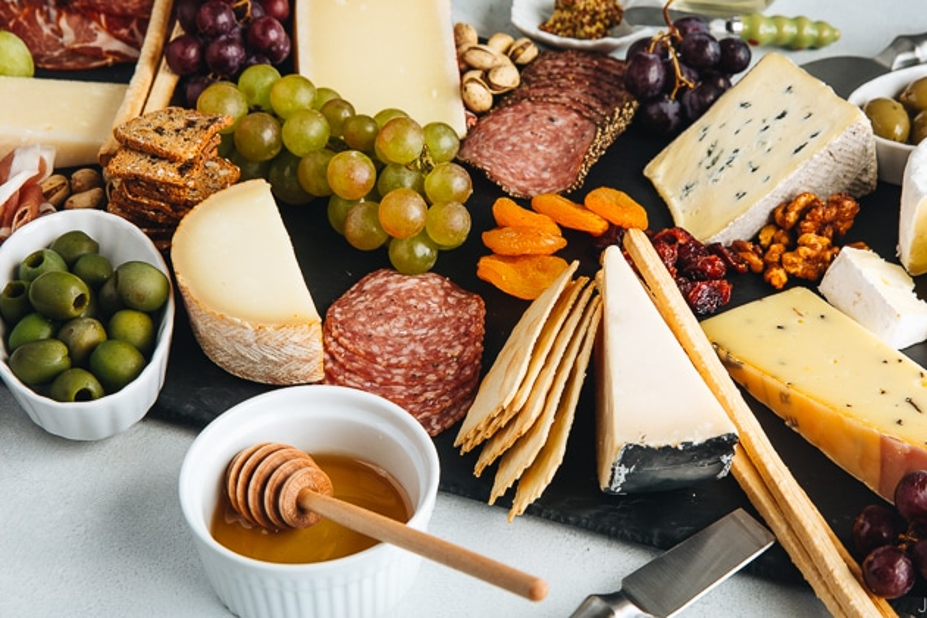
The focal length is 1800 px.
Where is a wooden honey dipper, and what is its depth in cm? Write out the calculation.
Position in the image: (310, 499)
Edges: (228, 467), (545, 593)
Span in the image = sqrt((545 - 228)^2 + (593 - 467)^2) = 341 px
Physical span ≈ 11.9 cm
Distance from the camera = focal length * physical span / span in the image = 1800 * 11.9 / 341 = 62.8 cm
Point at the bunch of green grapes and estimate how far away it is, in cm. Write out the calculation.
Position in the image: (348, 165)
Edges: (207, 88), (469, 229)
Span in the image = sqrt((469 - 207)^2 + (229 - 88)^2) = 298 px
Physical span ≈ 12.8 cm
Distance from the camera = focal length * physical span / span in the image = 1800 * 12.8 / 298 = 77.3 cm
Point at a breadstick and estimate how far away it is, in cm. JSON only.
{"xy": [154, 27], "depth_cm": 85.8}
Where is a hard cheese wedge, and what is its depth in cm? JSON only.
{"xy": [858, 394], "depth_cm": 70.1}
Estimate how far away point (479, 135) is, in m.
0.83
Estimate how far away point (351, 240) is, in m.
0.77
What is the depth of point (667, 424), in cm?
66.4
